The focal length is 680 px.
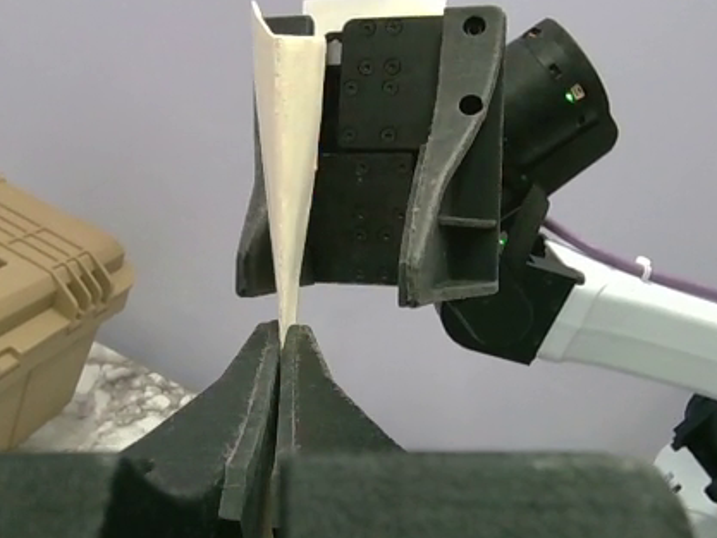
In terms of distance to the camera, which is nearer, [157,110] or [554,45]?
[554,45]

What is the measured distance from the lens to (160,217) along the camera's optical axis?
2.665ft

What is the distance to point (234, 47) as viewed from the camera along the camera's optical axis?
2.377 ft

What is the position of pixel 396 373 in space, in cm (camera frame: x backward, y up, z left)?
(-83.2, -12.8, -4.5)

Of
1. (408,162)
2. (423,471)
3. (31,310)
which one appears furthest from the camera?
(31,310)

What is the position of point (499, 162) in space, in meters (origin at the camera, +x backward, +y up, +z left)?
(-0.239, 0.037, -0.049)

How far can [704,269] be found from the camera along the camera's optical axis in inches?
28.27

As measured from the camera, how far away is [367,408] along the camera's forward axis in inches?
33.73

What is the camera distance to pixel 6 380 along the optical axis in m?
0.510

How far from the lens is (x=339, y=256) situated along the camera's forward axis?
0.258 metres

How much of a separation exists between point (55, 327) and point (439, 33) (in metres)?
0.438

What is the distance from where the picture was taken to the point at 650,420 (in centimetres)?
79.3

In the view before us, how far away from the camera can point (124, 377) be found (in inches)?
32.20

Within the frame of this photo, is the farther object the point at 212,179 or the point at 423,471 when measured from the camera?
the point at 212,179

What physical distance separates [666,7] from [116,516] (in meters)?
0.720

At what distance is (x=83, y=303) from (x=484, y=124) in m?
0.453

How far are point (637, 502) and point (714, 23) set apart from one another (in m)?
0.720

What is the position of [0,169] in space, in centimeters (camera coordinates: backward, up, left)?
(-83.2, 12.8, 45.9)

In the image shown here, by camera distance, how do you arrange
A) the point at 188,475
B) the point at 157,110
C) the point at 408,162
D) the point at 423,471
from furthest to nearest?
1. the point at 157,110
2. the point at 408,162
3. the point at 188,475
4. the point at 423,471

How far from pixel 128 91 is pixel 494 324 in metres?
0.585

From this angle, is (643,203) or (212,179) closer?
(643,203)

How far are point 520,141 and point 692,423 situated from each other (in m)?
0.274

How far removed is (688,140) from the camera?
67.5cm
